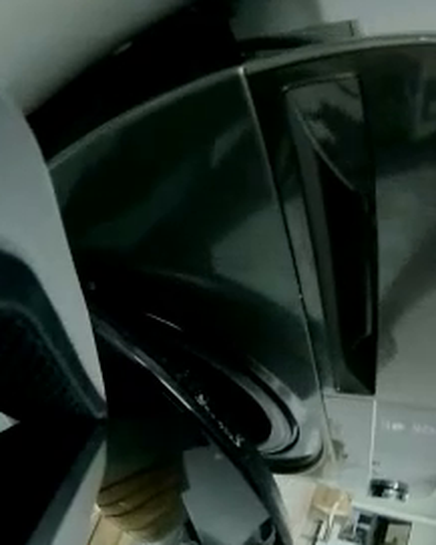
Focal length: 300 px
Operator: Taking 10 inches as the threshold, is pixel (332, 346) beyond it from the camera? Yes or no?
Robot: no
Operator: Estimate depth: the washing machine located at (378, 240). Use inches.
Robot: 5.2 inches
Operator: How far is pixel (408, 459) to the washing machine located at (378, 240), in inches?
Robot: 9.5 inches
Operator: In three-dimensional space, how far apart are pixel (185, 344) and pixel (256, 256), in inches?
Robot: 4.0 inches
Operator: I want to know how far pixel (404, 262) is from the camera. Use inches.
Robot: 5.1 inches
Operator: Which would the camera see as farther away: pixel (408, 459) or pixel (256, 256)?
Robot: pixel (408, 459)
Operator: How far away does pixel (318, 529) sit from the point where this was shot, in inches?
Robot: 136.2 inches
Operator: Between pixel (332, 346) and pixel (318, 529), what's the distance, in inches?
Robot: 210.7 inches
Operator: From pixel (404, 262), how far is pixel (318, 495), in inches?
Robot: 194.2 inches
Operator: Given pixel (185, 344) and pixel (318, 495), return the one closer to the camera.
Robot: pixel (185, 344)
